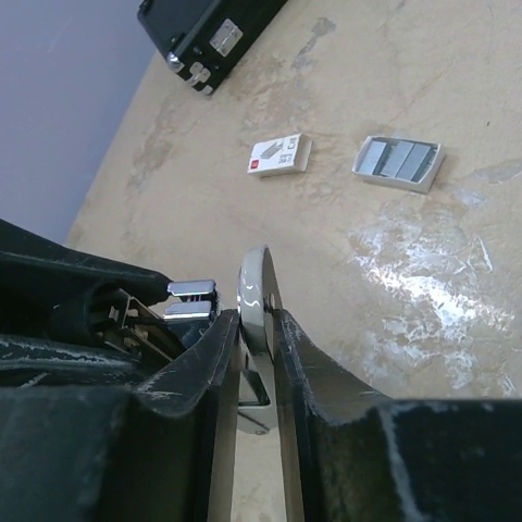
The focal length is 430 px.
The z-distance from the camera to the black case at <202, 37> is 17.6 in.
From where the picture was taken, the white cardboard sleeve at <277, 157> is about 14.2 in away.
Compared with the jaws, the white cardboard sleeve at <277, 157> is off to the right.
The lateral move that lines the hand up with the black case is 2.4 in left.
